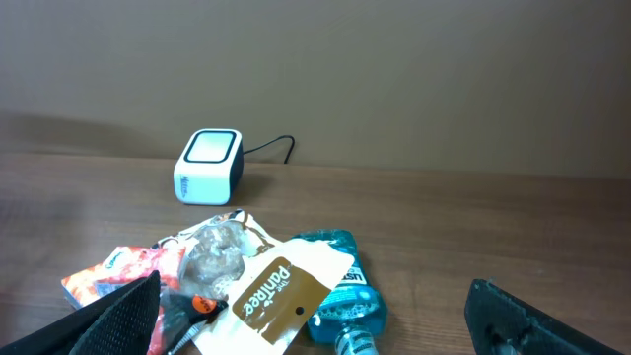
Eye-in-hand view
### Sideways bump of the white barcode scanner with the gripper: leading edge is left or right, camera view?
left

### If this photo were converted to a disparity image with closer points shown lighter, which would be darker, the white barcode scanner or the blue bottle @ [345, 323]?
the white barcode scanner

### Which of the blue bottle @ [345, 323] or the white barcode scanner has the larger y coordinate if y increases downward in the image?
the blue bottle

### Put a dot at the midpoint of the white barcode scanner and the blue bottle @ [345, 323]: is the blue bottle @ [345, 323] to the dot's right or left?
right

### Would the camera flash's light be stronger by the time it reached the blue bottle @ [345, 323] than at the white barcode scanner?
yes

